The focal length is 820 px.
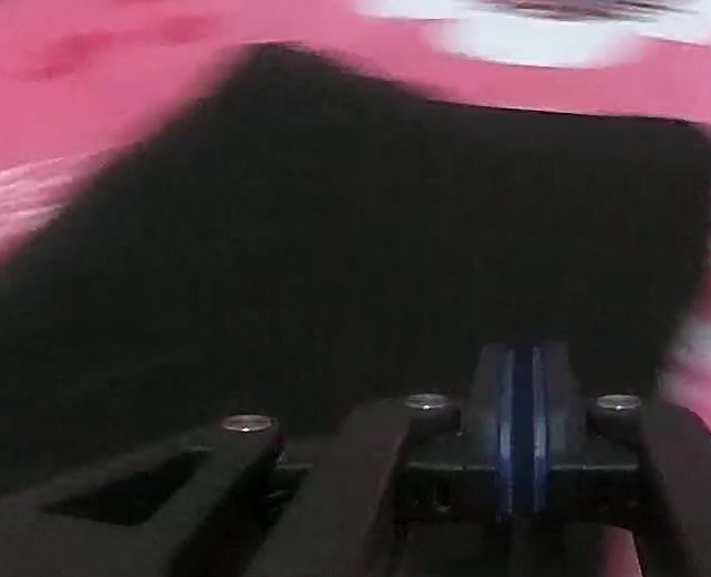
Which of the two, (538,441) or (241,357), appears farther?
(241,357)

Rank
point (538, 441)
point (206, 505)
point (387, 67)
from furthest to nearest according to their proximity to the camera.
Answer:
1. point (387, 67)
2. point (538, 441)
3. point (206, 505)

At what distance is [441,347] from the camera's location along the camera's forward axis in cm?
20.9

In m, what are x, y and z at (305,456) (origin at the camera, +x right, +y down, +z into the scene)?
(-0.006, 0.020, 0.095)

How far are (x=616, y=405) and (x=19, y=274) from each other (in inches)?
8.49

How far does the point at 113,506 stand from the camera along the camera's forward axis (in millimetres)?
83

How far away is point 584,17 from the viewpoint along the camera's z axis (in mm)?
424

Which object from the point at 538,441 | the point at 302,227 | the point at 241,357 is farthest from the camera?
the point at 302,227

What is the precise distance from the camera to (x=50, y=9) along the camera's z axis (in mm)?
519

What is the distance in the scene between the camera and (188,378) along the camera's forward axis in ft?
0.705

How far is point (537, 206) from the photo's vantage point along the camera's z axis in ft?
0.807

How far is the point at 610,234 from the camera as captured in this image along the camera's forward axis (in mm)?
231

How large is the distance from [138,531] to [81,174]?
11.23 inches

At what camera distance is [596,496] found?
0.092 metres

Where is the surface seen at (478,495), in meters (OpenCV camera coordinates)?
(0.014, 0.024, 0.095)

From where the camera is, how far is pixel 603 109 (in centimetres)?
34.3

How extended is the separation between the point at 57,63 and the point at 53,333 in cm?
26.1

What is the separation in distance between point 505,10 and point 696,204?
242 millimetres

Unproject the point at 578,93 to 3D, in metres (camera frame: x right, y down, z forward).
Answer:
(0.099, -0.087, 0.355)

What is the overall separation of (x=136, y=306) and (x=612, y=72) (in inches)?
9.87

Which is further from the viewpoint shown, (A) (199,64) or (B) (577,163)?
(A) (199,64)

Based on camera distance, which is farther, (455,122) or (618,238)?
(455,122)

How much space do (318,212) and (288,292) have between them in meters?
0.038
